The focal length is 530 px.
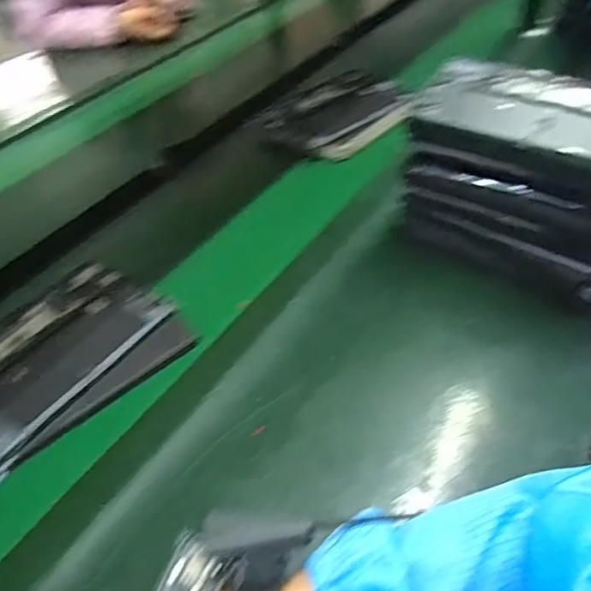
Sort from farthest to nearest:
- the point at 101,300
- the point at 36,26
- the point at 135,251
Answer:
1. the point at 36,26
2. the point at 135,251
3. the point at 101,300

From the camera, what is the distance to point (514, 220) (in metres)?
0.598

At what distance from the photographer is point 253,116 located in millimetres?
945

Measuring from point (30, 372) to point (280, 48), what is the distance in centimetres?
126.7

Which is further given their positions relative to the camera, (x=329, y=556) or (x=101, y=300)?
(x=101, y=300)

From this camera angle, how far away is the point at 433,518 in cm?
34.0

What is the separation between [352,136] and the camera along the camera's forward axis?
2.847ft

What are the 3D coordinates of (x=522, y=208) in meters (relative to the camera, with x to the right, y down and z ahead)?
(0.253, -0.095, 0.585)

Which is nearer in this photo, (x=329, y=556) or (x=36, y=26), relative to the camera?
(x=329, y=556)

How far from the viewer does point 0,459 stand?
1.608 feet

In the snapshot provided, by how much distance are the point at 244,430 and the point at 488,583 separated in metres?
0.256

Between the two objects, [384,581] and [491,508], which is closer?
[384,581]

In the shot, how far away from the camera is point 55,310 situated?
63.9 centimetres

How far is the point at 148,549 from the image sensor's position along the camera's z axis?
43.7cm

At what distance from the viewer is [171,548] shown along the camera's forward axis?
1.441 feet

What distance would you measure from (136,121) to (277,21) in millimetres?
483

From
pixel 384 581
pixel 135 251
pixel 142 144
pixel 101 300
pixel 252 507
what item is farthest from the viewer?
pixel 142 144

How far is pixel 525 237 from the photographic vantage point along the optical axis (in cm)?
60.1

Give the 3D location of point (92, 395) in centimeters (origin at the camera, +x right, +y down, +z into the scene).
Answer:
(-20.7, 10.4, 54.4)

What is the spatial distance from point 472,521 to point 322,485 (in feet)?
0.596

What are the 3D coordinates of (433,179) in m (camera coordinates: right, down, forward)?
(0.164, -0.136, 0.630)

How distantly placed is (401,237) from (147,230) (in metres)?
0.362

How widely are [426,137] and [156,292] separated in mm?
365
